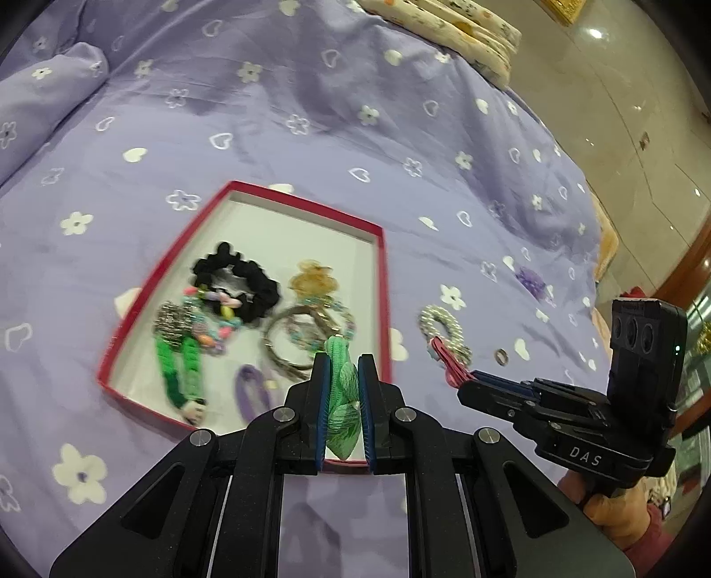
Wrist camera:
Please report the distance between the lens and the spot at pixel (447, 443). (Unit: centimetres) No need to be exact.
7 cm.
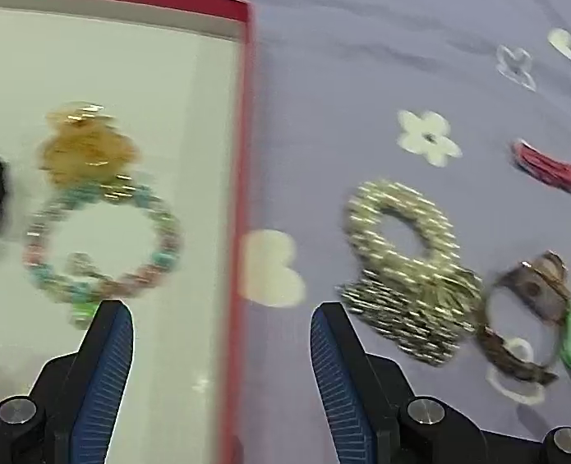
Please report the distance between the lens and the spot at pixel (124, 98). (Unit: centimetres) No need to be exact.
25 cm.
